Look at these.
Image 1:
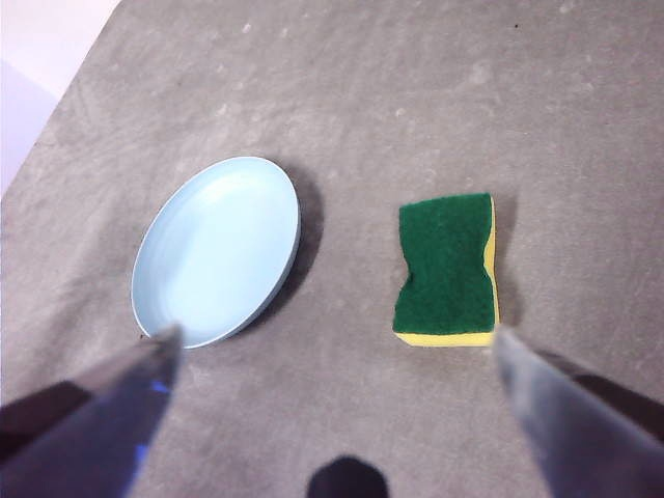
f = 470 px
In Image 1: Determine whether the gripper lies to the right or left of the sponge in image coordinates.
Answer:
Left.
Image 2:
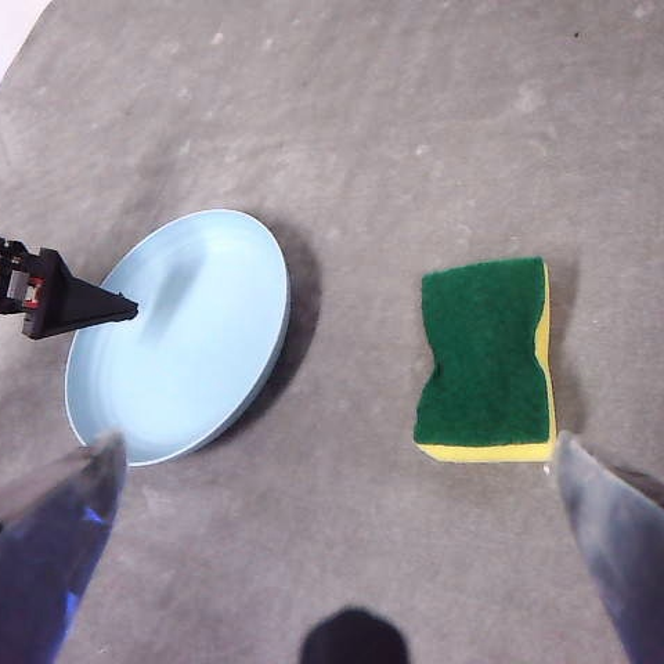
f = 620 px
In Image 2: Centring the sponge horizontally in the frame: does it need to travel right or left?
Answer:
Left.
